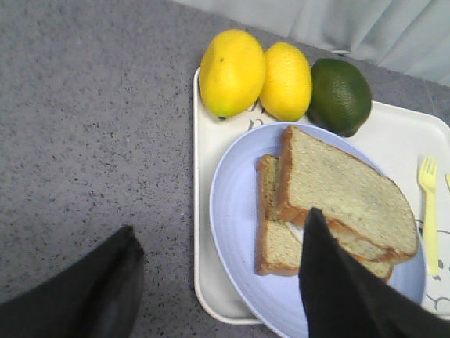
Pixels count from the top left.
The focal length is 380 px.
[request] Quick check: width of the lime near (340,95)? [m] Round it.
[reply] Best guess: 0.07 m.
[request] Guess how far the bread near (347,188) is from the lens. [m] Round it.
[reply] Depth: 0.34 m.
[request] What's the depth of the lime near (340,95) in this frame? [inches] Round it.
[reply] The depth is 16 in.
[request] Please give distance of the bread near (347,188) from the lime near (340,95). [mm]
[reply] About 110 mm apart.
